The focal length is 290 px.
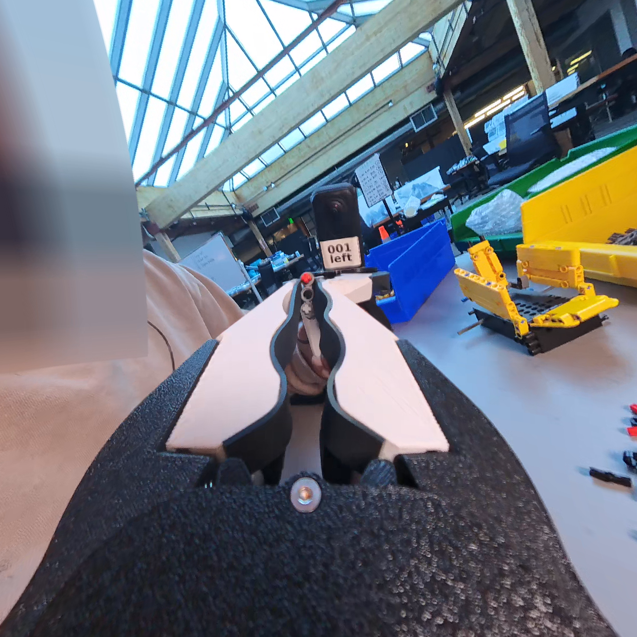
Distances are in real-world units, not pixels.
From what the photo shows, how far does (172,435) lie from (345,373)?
46 millimetres

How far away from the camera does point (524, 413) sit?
230 mm

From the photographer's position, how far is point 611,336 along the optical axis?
254mm

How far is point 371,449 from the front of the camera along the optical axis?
2.65 inches

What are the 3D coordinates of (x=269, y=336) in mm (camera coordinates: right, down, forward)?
(-17, 6, 95)

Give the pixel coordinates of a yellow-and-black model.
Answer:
(534, 311)

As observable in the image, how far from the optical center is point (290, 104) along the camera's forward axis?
4592 millimetres

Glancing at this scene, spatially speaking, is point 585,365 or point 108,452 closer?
point 108,452

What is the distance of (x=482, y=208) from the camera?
47.2 cm

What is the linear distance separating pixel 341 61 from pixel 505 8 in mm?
2892

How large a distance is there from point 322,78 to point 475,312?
5.488m

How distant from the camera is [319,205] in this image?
275mm

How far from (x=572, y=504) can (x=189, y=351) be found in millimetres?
343

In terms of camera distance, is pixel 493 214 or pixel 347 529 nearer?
pixel 347 529

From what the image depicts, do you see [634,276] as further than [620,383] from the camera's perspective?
Yes

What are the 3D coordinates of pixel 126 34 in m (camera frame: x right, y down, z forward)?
(-2.756, -4.077, 3.892)

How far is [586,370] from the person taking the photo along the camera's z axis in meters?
0.237

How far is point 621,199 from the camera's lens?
0.370m
